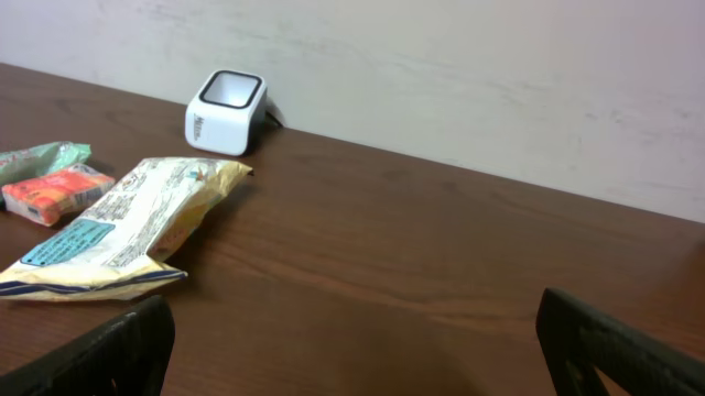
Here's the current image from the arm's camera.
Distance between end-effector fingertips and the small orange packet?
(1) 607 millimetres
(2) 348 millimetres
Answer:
2
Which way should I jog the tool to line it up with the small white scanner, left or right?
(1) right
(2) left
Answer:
2
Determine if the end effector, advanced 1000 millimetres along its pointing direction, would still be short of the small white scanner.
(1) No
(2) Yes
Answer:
1
